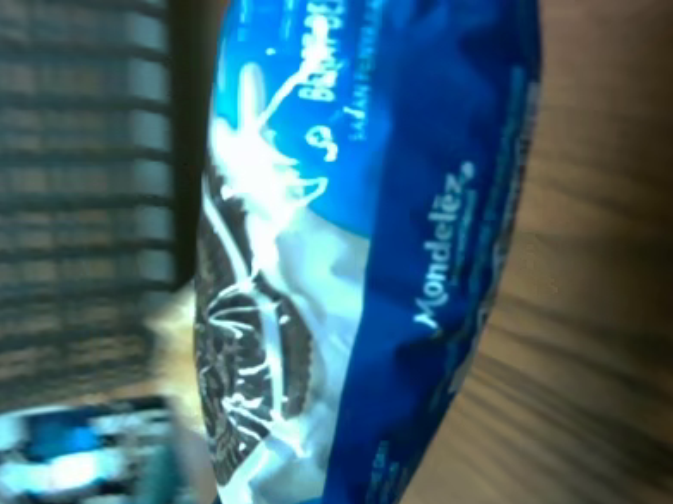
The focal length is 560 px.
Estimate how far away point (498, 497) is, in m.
0.15
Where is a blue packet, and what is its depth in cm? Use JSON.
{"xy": [374, 102], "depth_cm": 5.2}
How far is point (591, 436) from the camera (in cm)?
11.7
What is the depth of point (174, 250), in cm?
48.1
